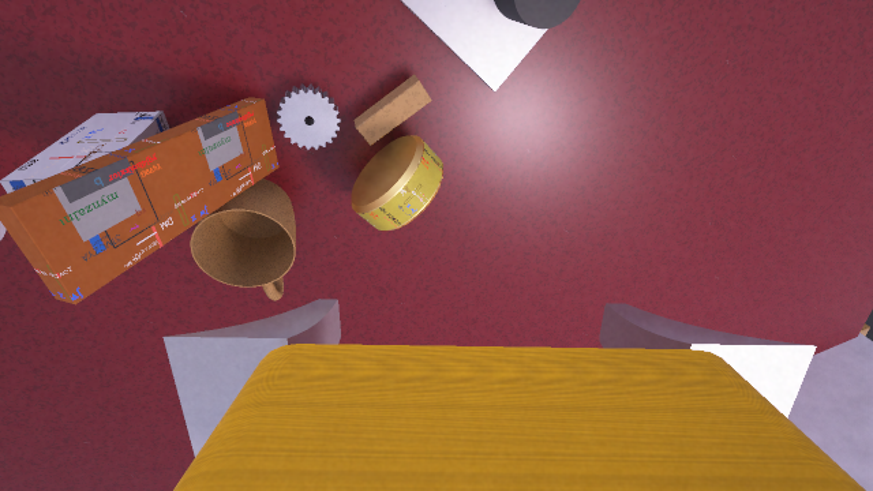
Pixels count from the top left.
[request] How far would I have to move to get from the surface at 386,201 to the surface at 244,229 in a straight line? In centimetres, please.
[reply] 16.7
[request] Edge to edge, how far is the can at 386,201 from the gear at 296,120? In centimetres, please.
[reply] 4.0
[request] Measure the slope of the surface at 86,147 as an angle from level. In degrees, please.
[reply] 90
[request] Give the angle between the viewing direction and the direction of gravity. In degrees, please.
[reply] 38
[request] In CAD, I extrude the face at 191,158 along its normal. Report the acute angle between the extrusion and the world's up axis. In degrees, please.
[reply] 61
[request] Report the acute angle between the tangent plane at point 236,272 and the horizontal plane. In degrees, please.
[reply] 88
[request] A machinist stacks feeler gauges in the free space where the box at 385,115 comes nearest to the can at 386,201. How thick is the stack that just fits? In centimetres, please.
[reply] 1.2
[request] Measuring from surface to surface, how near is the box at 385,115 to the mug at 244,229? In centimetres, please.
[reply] 9.1
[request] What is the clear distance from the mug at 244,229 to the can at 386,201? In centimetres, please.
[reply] 5.3
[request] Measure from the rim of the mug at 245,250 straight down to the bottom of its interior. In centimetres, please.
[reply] 6.7
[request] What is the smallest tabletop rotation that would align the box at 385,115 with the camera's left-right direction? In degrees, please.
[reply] 32
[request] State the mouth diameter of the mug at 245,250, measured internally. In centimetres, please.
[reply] 7.6
